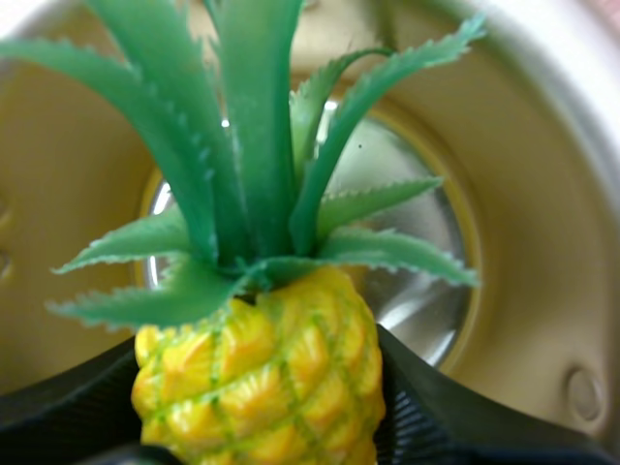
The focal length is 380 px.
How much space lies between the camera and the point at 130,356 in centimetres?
8.8

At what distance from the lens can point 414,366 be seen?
0.085m

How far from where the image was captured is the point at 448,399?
0.229 feet

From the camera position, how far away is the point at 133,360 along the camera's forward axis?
0.288 feet

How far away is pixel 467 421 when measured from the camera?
0.203ft

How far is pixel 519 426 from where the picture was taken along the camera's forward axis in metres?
0.060

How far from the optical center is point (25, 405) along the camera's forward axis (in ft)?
0.220
